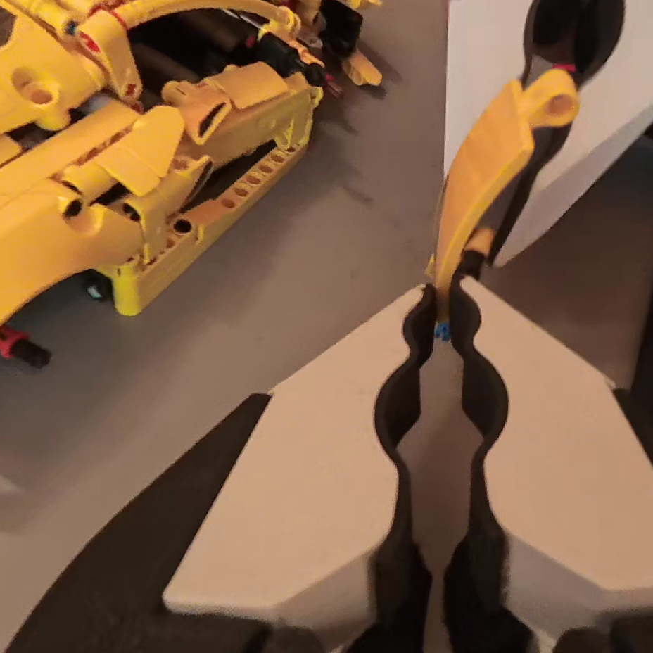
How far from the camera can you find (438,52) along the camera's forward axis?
31.2 centimetres

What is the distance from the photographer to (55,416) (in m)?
0.167

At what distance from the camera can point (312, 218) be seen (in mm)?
224

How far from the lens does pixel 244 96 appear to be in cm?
19.0

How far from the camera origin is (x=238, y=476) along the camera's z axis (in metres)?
0.084

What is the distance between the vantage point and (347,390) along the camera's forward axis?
0.319 feet

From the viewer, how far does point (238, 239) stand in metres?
0.211

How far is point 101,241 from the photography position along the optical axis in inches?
6.04
